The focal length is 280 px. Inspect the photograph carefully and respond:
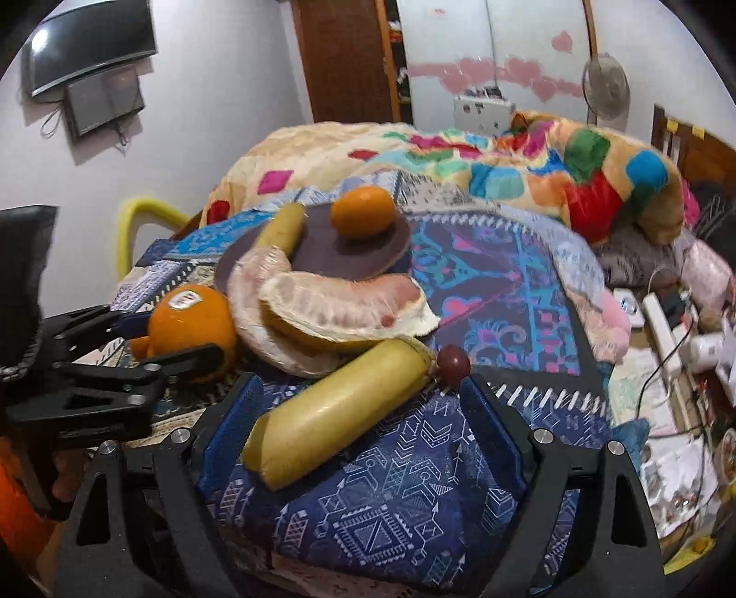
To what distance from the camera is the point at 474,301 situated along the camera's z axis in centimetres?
20.2

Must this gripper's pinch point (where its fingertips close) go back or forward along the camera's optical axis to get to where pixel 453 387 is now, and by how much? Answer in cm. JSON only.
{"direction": "forward", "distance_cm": 2.3}

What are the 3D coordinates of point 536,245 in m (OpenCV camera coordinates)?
(0.178, -0.060, 0.242)

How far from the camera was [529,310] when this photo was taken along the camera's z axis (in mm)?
185

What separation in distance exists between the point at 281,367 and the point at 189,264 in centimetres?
26.0

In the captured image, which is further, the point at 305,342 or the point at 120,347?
the point at 120,347

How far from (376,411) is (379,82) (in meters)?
2.743

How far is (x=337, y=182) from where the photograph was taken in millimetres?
568

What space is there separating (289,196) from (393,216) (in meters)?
0.375

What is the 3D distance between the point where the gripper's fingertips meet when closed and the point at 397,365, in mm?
21

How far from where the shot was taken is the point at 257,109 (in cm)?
171.0

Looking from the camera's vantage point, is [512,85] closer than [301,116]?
Yes

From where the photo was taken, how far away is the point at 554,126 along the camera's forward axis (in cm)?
52.9

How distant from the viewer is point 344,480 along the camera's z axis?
0.119 m

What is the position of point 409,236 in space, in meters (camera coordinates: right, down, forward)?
(0.043, -0.060, 0.241)

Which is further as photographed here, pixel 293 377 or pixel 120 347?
pixel 120 347

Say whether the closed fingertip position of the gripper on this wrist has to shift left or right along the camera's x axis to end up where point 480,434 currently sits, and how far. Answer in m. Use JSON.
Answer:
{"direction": "right", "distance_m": 0.042}

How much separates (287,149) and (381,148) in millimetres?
265

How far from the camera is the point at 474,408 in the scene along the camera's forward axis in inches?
3.74

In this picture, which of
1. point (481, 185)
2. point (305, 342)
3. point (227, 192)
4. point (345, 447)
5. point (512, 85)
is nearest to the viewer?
point (345, 447)

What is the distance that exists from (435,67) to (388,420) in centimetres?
214.9

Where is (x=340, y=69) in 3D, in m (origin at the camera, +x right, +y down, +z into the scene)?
(-0.180, -2.167, 1.943)

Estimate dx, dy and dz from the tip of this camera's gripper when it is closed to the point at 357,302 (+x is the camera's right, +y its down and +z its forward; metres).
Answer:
(-0.002, -0.038, 0.045)

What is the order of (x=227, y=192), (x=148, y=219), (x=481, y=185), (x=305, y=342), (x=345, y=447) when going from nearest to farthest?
(x=345, y=447) → (x=305, y=342) → (x=481, y=185) → (x=227, y=192) → (x=148, y=219)

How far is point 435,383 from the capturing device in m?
0.159

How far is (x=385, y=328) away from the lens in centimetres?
16.8

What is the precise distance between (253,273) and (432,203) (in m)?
0.363
